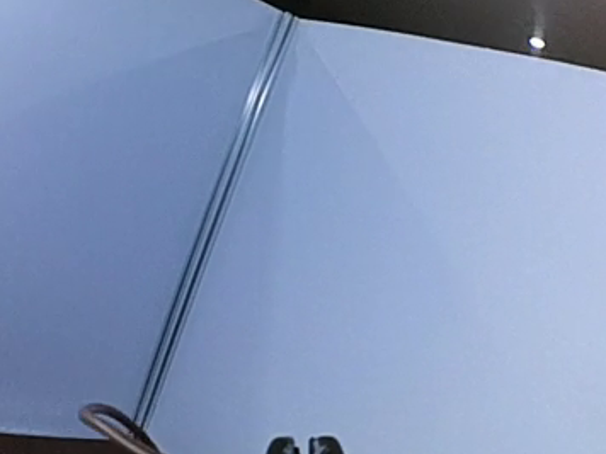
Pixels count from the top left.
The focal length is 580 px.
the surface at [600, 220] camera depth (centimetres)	55.8
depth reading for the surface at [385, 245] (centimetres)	79.0
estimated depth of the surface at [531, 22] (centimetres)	294.5
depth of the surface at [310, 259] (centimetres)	90.3
